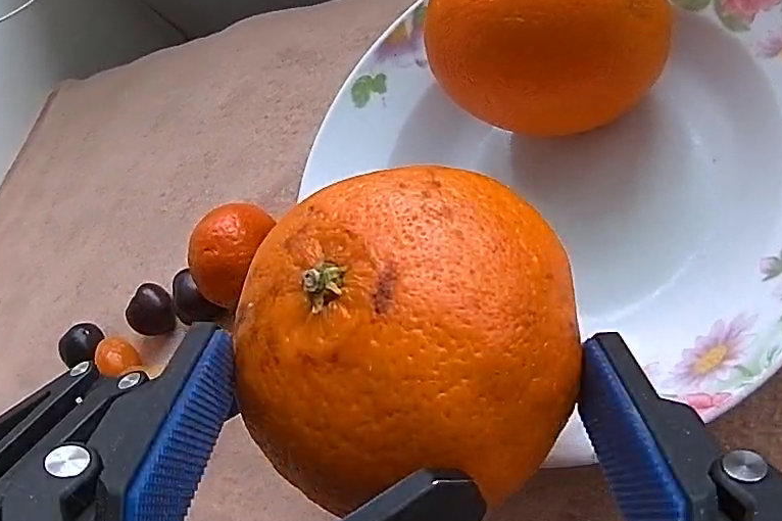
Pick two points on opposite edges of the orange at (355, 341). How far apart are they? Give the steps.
Actual span: about 6.6 cm
Opposite edges: (235, 350), (578, 327)
Span in the image = sqrt((578 - 235)^2 + (350 - 327)^2) = 344 px
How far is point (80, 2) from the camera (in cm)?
55.7
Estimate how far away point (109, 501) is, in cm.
7.3
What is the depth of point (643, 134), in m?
0.188
